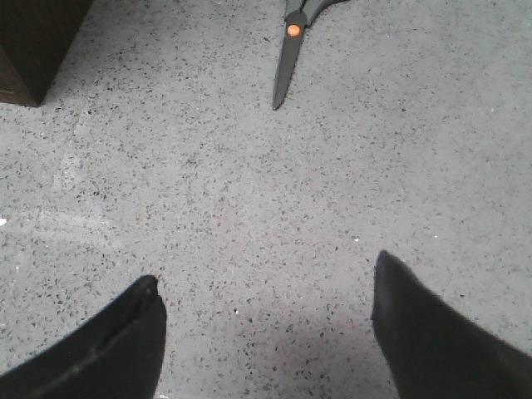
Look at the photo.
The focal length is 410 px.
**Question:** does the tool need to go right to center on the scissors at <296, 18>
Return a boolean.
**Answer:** true

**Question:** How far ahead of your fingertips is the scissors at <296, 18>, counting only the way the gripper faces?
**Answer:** 0.278 m

